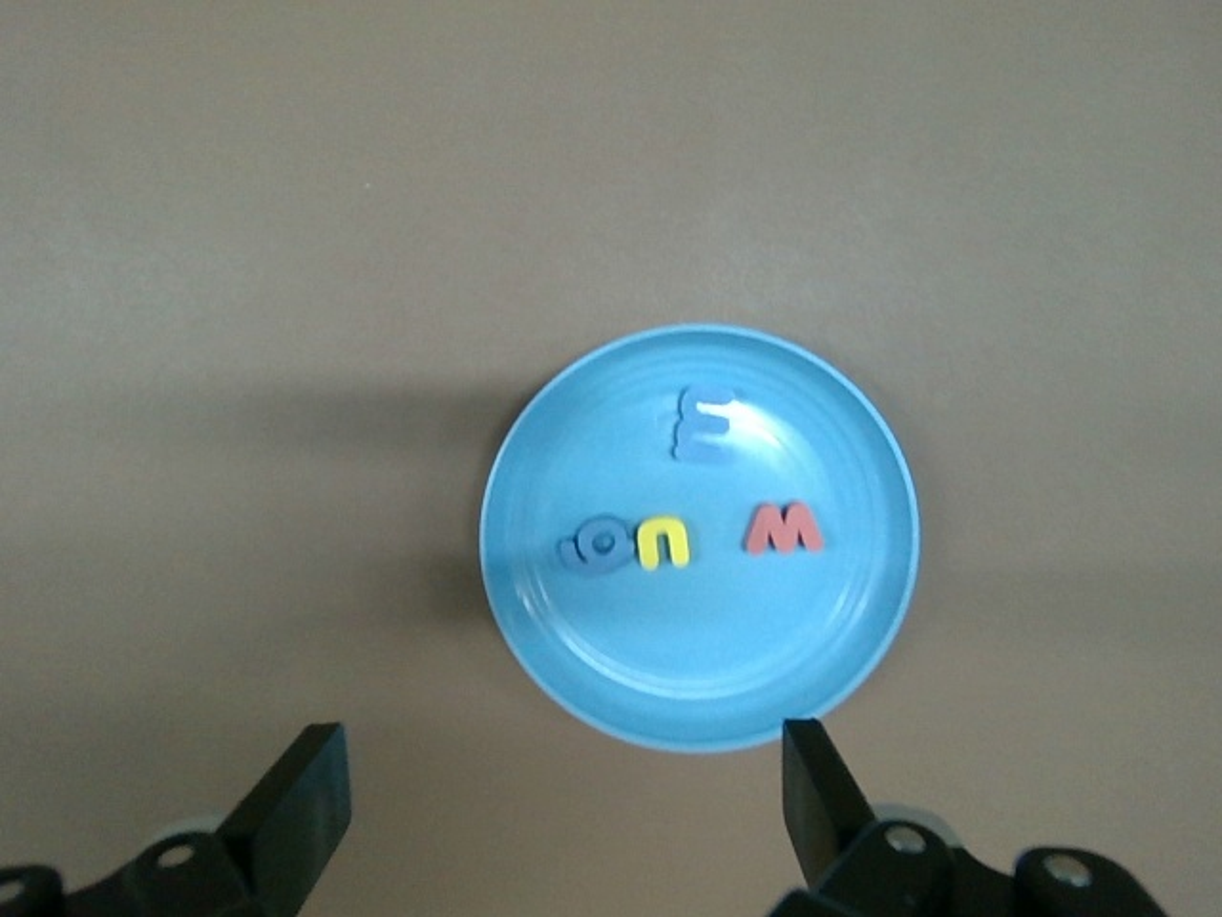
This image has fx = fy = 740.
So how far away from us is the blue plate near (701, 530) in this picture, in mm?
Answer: Somewhere near 351 millimetres.
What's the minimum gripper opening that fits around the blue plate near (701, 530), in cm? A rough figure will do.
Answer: Something like 20 centimetres.
